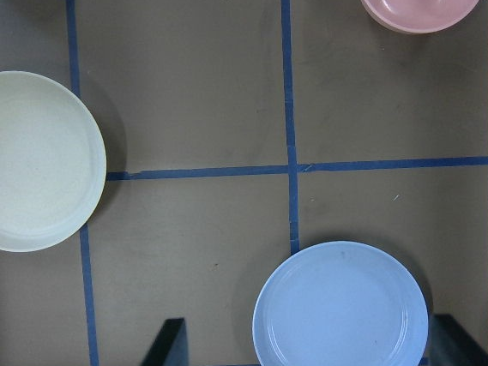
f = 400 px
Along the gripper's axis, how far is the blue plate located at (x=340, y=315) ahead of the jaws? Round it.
12 in

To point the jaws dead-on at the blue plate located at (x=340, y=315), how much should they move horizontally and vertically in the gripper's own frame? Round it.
right: 3 in and down: 5 in

